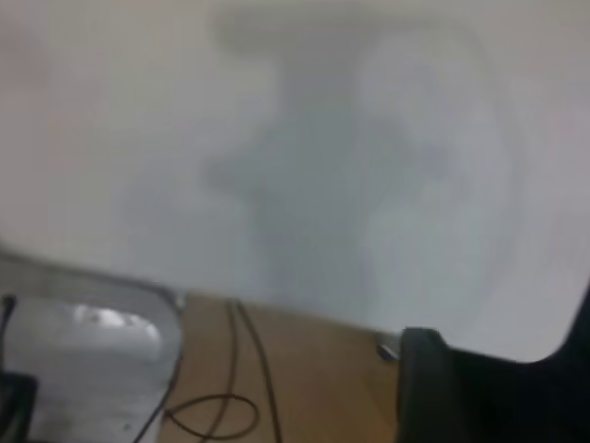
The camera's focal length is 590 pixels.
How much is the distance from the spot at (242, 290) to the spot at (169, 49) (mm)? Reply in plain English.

roughly 164 millimetres

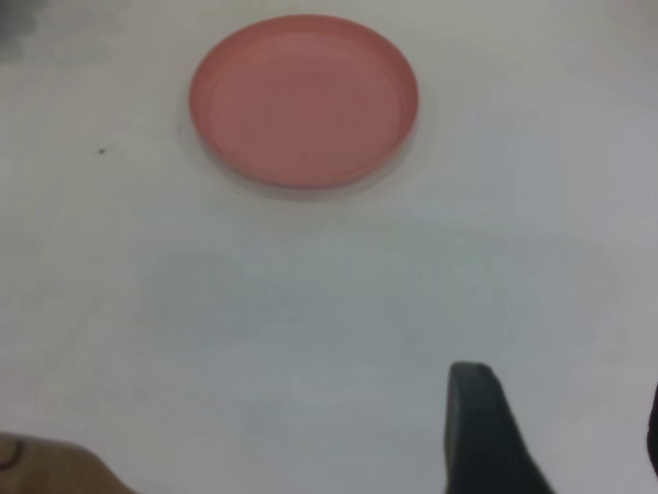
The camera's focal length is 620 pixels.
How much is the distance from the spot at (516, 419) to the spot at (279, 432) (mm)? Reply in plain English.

roughly 162 millimetres

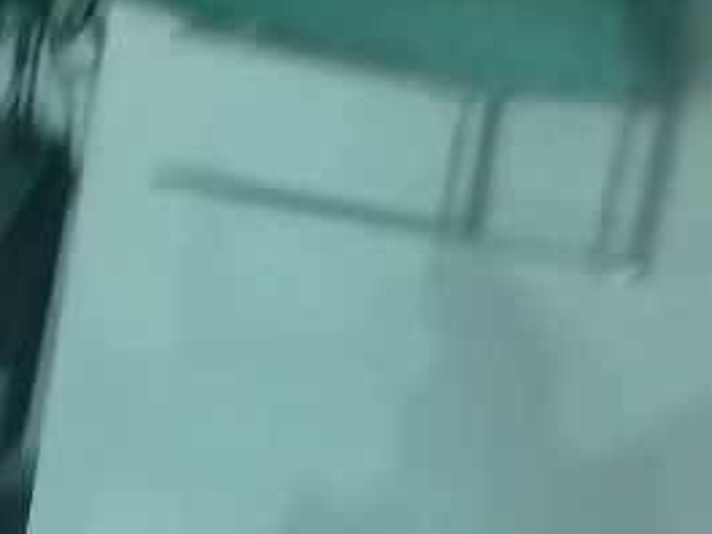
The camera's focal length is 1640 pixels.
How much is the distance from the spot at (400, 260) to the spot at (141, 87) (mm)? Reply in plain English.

roughly 306 millimetres

